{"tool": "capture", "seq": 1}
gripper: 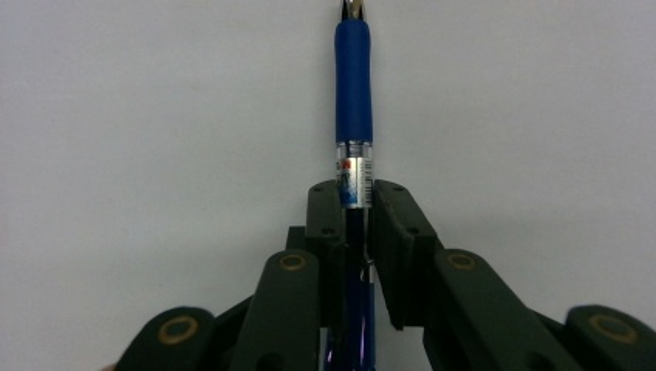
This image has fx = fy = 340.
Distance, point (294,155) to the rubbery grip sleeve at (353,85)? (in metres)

0.035 m

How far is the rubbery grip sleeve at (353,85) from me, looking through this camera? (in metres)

0.091 m

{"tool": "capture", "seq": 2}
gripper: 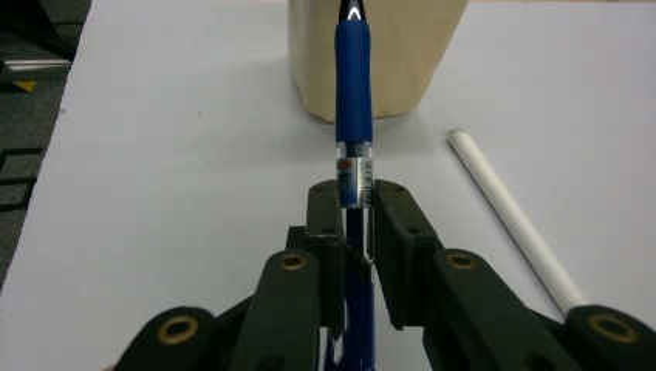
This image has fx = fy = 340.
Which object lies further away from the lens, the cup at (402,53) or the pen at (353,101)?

the cup

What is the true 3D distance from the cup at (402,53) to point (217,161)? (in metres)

0.121 m

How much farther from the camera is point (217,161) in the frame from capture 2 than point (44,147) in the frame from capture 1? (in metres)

0.083 m

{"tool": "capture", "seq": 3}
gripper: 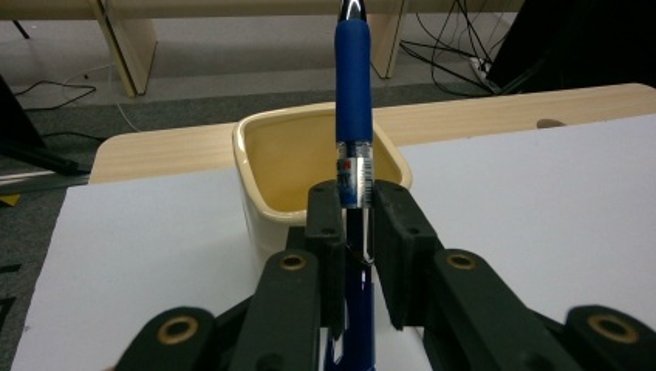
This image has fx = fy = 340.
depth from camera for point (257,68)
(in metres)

1.742 m

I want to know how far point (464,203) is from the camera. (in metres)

0.312 m

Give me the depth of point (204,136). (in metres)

0.381 m

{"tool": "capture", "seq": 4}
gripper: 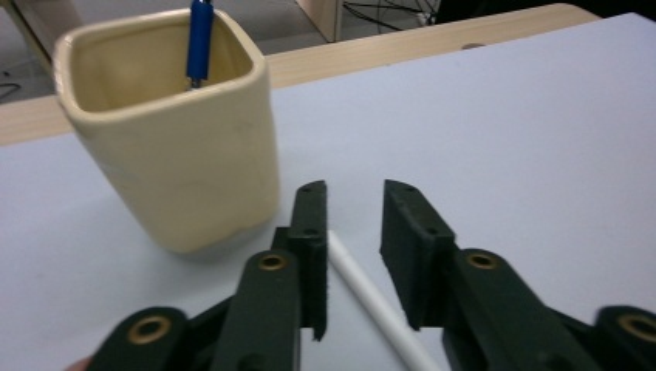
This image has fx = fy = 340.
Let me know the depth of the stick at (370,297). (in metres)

0.193 m

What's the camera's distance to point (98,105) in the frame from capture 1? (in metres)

0.118 m

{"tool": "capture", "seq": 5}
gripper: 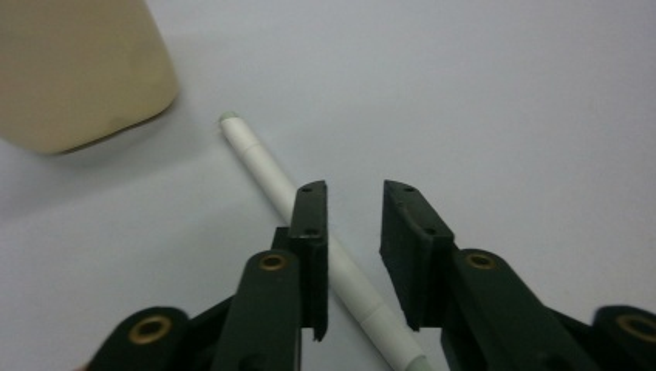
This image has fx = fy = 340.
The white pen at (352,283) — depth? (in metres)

0.131 m

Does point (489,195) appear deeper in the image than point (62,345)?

yes

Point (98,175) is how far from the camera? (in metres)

0.164 m

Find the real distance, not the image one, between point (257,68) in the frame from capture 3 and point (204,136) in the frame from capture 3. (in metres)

1.486 m

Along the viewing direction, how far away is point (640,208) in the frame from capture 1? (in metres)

0.112 m

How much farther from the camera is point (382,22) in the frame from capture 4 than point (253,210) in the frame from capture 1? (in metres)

1.695 m

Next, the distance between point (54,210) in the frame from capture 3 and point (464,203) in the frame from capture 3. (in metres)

1.248 m

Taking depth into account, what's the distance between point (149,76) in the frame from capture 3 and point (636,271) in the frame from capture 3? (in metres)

1.856 m

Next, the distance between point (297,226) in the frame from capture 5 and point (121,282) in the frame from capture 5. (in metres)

0.105 m

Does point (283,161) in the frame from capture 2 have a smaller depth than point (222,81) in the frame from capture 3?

yes

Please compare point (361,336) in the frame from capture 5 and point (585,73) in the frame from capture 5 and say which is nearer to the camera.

point (361,336) in the frame from capture 5

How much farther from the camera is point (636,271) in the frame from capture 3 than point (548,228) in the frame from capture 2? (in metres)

0.076 m

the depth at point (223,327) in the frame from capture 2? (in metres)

0.063 m

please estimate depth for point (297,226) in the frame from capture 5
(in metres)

0.079 m

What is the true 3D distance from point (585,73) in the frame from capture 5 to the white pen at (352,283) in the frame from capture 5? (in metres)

0.203 m

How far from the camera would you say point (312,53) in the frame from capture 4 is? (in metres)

0.409 m

